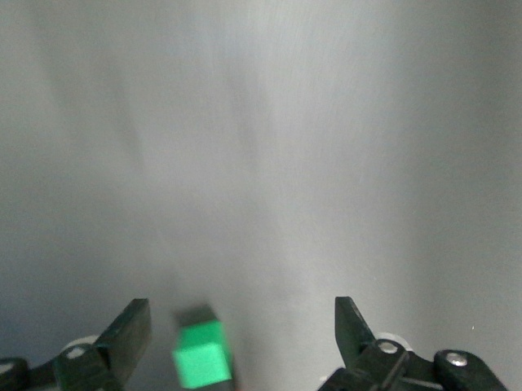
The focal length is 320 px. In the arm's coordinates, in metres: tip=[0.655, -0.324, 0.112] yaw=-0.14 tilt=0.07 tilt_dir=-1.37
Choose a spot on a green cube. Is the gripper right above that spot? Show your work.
Green cube: pixel (201, 356)
Spot straight below the gripper: (248, 250)
Gap right in the image ≈ -0.040 m
Gap up in the image ≈ -0.080 m
Image right, in the arm's axes = (cos(yaw), sin(yaw)) = (cos(-0.14), sin(-0.14)) = (0.990, -0.140)
Image up, in the arm's axes = (-sin(yaw), cos(yaw)) = (0.140, 0.990)
Move = gap right × image right + gap up × image up = -0.040 × (0.990, -0.140) + (-0.080) × (0.140, 0.990) = (-0.051, -0.074) m
New position = tip + move = (0.655, -0.324) + (-0.051, -0.074) = (0.604, -0.398) m
Length of the move = √((-0.051)² + (-0.074)²) = 0.090 m
Lined up (within 0.02 m)? 0.090 ≥ 0.02, so no
